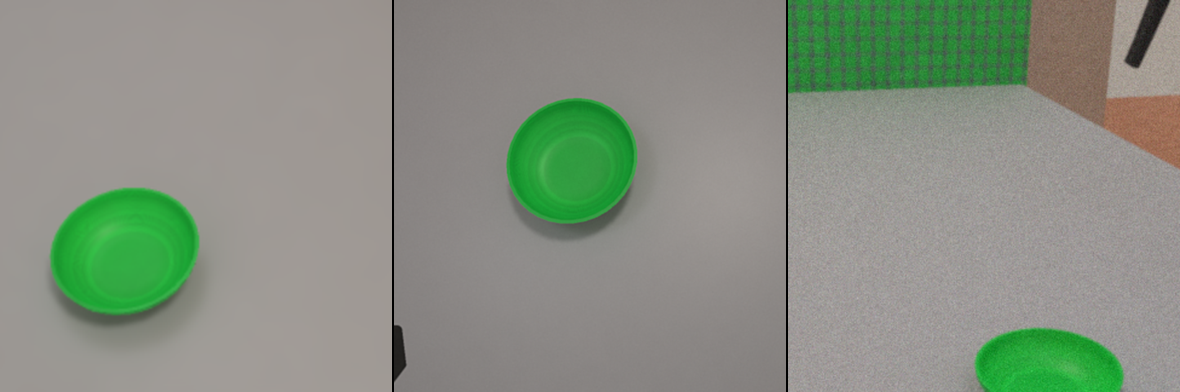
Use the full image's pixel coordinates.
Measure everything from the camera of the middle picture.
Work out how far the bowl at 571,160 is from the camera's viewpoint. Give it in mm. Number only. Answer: 404
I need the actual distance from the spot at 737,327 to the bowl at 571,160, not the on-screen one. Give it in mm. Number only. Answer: 213
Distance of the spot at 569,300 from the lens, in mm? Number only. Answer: 370
